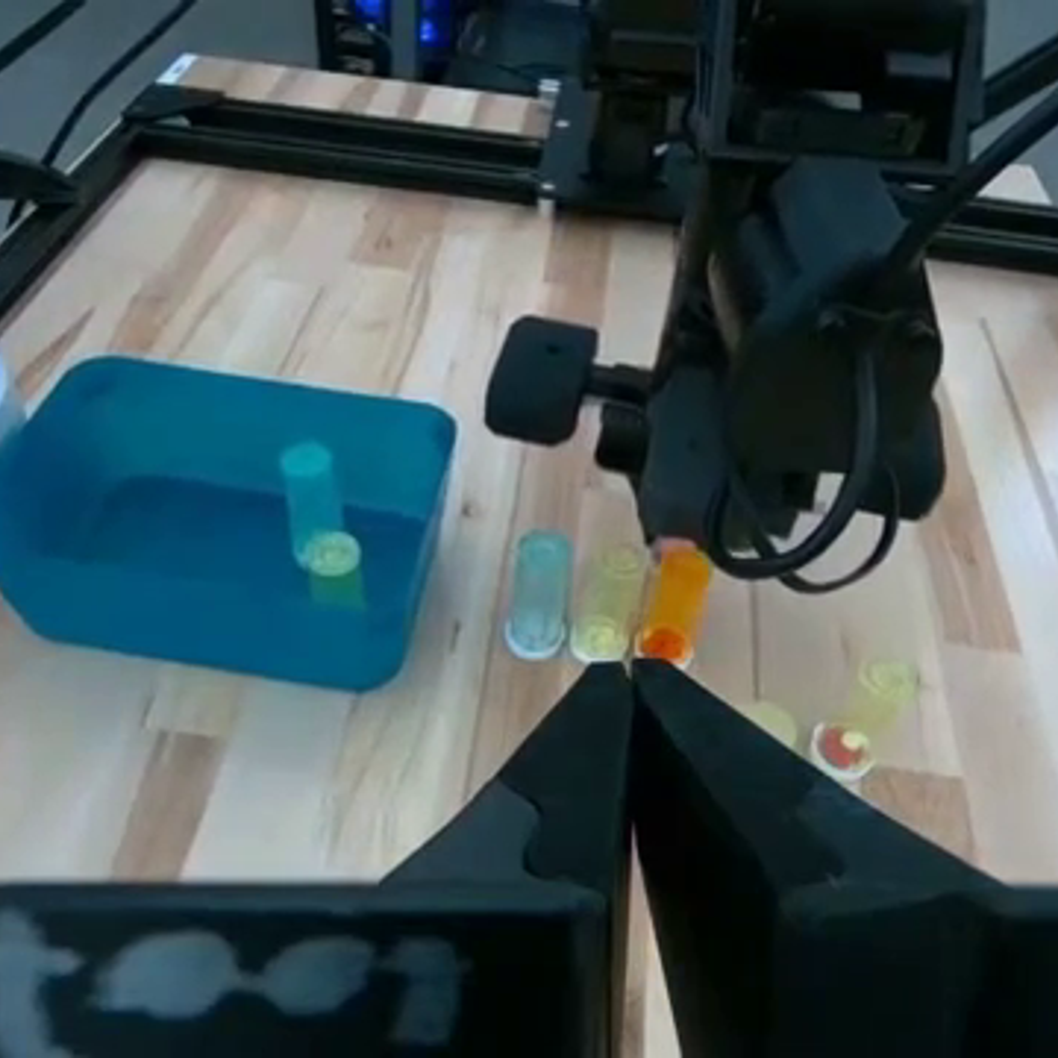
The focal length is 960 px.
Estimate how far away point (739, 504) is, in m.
0.327
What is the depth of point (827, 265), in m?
0.241
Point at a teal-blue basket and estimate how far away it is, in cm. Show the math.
Position in the image: (121, 515)
Edge pixels: (174, 661), (222, 374)
Size in pixels = √((222 - 174)² + (661 - 374)²) = 291 px
Actual size ≈ 13.5 cm
Depth = focal length × actual size / size in pixels = 960 × 13.5 / 291 = 44.5 cm
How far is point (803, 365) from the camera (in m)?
0.254
